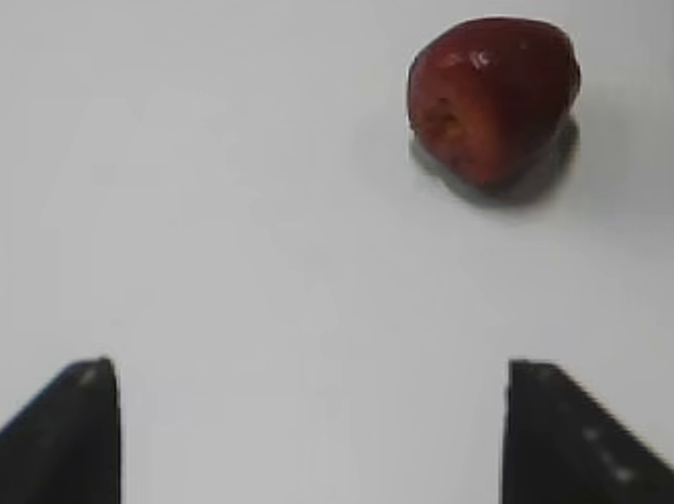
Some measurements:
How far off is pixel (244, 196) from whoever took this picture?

about 18.1in

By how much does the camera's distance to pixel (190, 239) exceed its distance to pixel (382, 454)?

about 2.6in

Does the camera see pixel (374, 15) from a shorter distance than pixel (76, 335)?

no

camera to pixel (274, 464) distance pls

about 14.9in

